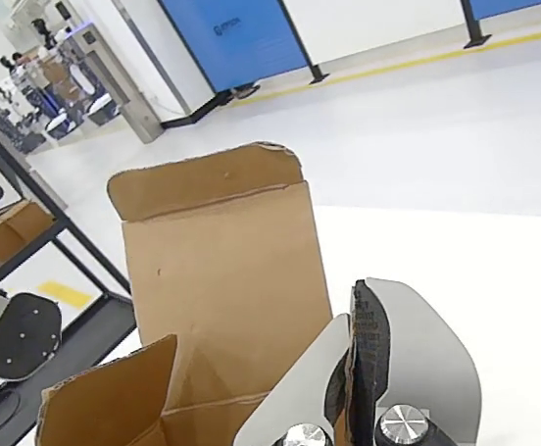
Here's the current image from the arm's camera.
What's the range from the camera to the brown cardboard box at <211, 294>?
7.1 in

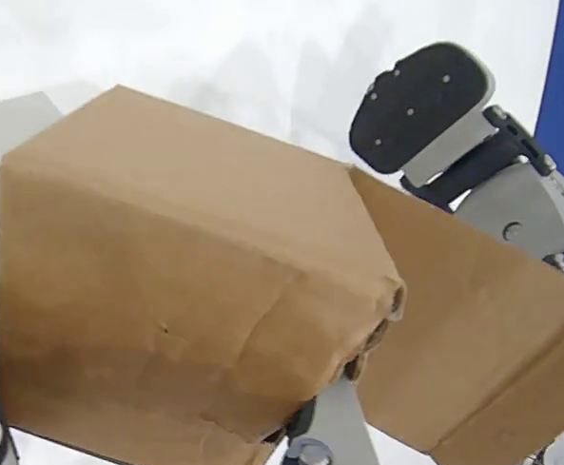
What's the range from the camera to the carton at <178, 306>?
3.6 in

